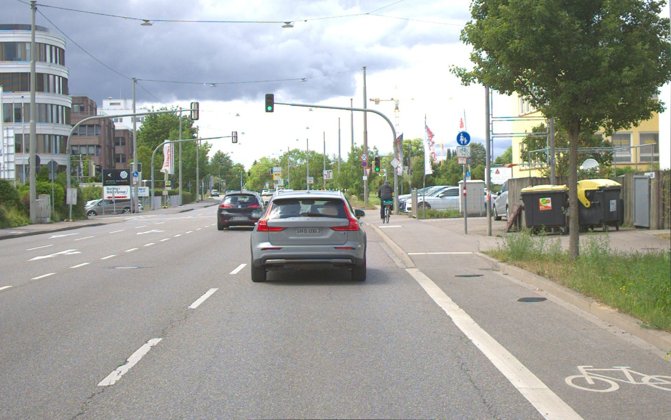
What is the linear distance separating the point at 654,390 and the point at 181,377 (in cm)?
364

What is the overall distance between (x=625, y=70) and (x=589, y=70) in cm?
68

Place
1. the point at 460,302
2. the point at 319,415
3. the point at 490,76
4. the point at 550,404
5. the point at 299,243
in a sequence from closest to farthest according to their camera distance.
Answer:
the point at 319,415 → the point at 550,404 → the point at 460,302 → the point at 299,243 → the point at 490,76

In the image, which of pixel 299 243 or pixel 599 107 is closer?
pixel 299 243

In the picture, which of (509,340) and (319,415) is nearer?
(319,415)

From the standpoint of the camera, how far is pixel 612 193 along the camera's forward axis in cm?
3246

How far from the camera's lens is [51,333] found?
1228cm

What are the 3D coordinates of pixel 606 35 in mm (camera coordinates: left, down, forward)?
(-4987, -3091, 21865)

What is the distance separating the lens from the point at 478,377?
376 inches

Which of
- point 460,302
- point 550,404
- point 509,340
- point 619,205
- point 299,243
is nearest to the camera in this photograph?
point 550,404

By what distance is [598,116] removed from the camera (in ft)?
69.9

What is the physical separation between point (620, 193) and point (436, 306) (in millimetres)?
18668

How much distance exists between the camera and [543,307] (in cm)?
1505

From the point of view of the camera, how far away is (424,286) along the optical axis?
18156 millimetres

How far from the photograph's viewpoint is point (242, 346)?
11219 mm

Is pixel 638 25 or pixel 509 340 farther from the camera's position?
pixel 638 25

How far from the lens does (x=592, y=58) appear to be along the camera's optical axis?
2031 cm

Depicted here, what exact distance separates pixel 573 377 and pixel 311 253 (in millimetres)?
8605

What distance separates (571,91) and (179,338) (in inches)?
442

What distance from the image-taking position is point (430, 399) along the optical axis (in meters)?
8.51

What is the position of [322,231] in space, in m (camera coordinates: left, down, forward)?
(0.16, 0.39, 18.09)

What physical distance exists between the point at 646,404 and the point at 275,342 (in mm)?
4260

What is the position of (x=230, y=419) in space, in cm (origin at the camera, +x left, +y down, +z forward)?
(67, 137, 778)
